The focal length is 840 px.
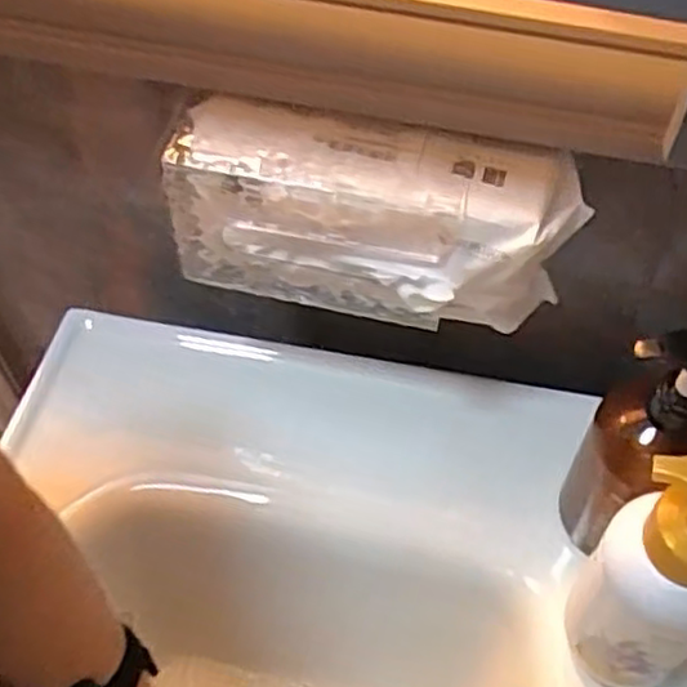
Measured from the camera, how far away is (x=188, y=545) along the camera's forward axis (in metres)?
0.63

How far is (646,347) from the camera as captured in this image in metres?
0.41

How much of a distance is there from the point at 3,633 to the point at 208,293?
0.37 m

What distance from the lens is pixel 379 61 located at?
458mm

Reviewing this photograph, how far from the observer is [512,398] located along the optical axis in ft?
2.04

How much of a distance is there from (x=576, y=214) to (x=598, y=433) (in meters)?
0.14

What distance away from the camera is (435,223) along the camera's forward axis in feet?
1.53

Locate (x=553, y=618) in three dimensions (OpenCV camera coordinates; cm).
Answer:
(13.4, 17.4, 53.7)

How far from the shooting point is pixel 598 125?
17.78 inches

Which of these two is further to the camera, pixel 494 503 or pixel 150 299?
pixel 150 299

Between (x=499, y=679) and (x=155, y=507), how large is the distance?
0.27m

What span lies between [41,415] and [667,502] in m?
0.47

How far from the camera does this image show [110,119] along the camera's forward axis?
0.58 metres

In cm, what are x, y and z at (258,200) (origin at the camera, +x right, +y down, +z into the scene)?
(-4.8, -8.2, 47.7)

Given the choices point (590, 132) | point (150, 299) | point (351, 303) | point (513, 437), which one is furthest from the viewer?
point (150, 299)

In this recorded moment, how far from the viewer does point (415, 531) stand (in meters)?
0.60

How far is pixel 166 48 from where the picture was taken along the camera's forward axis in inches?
19.09

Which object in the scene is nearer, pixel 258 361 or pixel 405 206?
pixel 405 206

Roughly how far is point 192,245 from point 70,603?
0.713 ft

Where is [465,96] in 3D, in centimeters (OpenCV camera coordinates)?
(6.9, -14.0, 46.1)

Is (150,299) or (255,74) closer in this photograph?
(255,74)

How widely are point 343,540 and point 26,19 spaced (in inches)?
15.55

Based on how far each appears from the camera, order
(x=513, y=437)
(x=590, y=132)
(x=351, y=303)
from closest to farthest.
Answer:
(x=590, y=132) < (x=351, y=303) < (x=513, y=437)
